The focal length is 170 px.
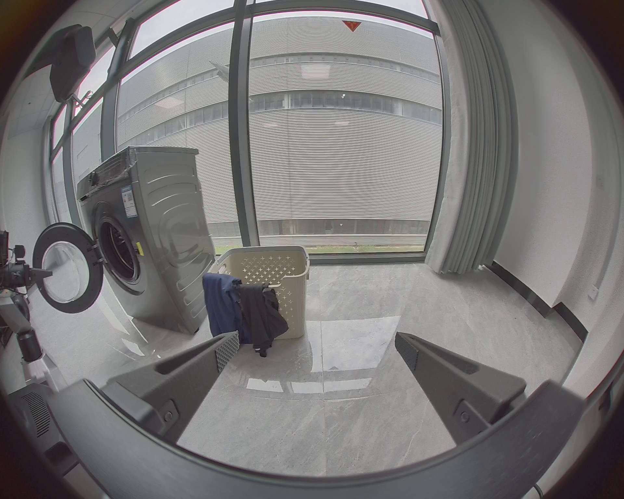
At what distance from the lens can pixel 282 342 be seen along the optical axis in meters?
0.676

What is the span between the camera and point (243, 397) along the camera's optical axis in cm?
44.6

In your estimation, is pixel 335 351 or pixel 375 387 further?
pixel 335 351

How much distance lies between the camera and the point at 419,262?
4.211ft

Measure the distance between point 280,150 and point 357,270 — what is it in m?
0.994

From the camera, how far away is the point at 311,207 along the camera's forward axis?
3.940 feet

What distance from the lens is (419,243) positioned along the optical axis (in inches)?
52.42

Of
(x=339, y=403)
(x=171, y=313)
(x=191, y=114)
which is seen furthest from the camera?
(x=191, y=114)

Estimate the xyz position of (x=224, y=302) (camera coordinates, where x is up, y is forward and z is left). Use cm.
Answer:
(-18.2, 51.3, 29.6)

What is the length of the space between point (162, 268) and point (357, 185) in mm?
1204

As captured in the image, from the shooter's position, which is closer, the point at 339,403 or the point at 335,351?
the point at 339,403

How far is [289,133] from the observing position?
97.5 centimetres

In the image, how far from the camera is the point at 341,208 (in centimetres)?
120.6

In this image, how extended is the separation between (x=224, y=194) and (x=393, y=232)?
52.68 inches

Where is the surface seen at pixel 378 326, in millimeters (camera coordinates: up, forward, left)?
(-377, 741, -318)

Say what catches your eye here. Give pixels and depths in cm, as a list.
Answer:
- basket (273, 269): 79.3 cm

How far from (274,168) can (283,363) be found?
1.125 metres

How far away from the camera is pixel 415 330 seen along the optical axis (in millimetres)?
690
